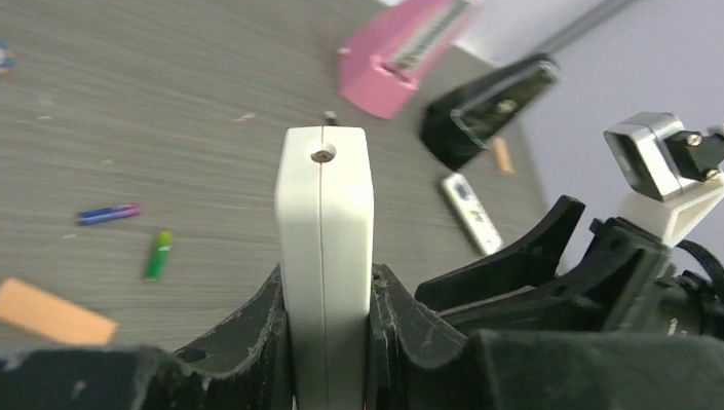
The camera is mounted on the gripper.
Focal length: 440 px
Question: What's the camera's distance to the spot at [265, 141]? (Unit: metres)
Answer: around 0.492 m

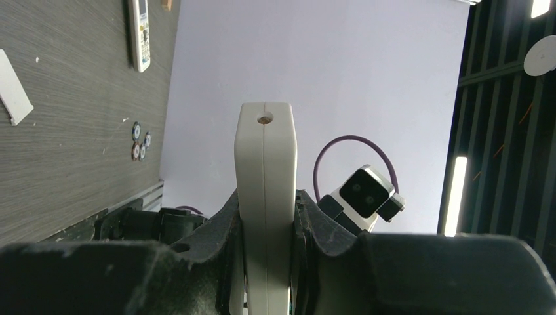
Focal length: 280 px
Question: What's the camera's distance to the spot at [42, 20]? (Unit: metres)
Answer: around 0.272 m

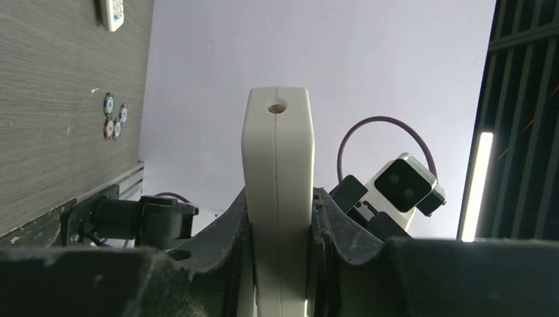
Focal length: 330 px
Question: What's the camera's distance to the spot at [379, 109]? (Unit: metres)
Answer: around 0.895 m

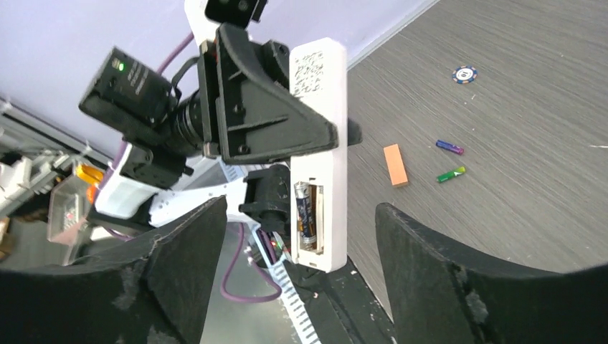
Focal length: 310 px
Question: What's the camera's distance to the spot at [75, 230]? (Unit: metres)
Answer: around 0.741 m

